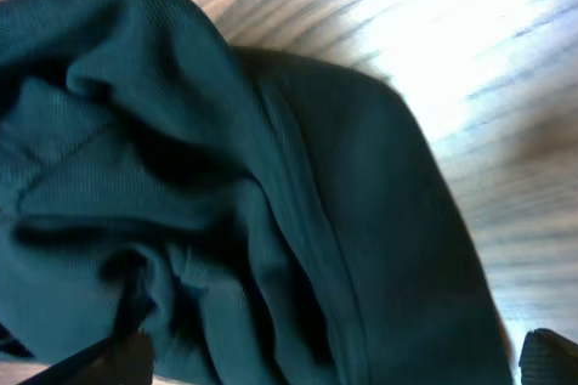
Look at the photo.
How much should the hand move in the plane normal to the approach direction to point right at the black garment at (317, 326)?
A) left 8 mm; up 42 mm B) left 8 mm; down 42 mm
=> B
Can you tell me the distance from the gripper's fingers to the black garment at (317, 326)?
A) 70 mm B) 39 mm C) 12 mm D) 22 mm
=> A
